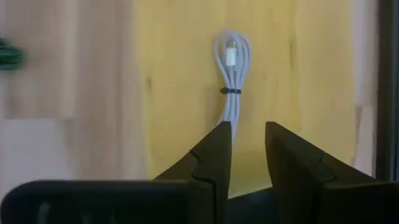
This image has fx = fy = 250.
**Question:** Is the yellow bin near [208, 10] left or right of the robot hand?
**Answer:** Left

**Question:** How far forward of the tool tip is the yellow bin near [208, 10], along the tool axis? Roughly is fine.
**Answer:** 16 cm

